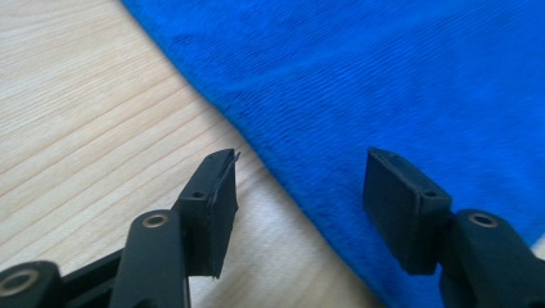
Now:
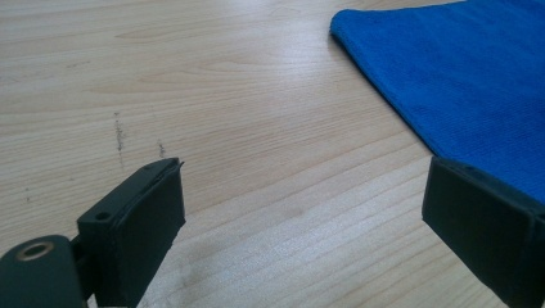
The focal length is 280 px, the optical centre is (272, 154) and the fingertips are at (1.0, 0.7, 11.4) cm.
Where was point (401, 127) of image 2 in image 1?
[169, 72]
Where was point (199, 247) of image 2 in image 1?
out of view
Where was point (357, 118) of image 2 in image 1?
[113, 74]
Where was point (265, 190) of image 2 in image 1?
out of view
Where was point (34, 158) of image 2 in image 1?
out of view
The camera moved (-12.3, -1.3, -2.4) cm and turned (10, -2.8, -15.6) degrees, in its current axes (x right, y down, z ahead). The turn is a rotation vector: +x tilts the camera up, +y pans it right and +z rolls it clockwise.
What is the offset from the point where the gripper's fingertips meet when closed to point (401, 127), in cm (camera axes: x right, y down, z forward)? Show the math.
Same point in image 1: (169, 72)
Lens distortion: small
With the camera's turn undone = (169, 72) rotated by (-10, 2.8, 15.6) degrees = (206, 102)
Parallax in x = 206 - 401 = -195 px
Pixels from centre = 206 - 272 = -66 px
Depth = (focal length * move right - pixels from centre * move ahead) / parallax = (280 * (-12.3) - (-66) * (-2.4)) / (-195) = (-3444 - 158.4) / (-195) = -3602.4 / (-195) = 18.5 cm
Right of the camera = (x - centre x) * depth / focal length = (401 - 272) * 18.5 / 280 = 8.5 cm
Down from the camera = (y - centre y) * depth / focal length = (127 - 154) * 18.5 / 280 = -1.8 cm
From the fingertips = (right, down, depth) - fingertips = (8.5, -1.8, 18.5) - (1.0, 0.7, 11.4) = (7.5, -2.5, 7.1) cm
Would closing now pinch that exact spot? no
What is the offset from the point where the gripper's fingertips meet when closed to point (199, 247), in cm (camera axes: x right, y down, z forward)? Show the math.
Same point in image 1: out of view, so can't triangulate
Estimated depth ~ 12.7 cm
Right of the camera = (x - centre x) * depth / focal length = (199 - 272) * 12.7 / 280 = -3.3 cm
Down from the camera = (y - centre y) * depth / focal length = (247 - 154) * 12.7 / 280 = 4.2 cm
From the fingertips = (right, down, depth) - fingertips = (-3.3, 4.2, 12.7) - (1.0, 0.7, 11.4) = (-4.3, 3.5, 1.3) cm
Would closing now pinch that exact spot? no
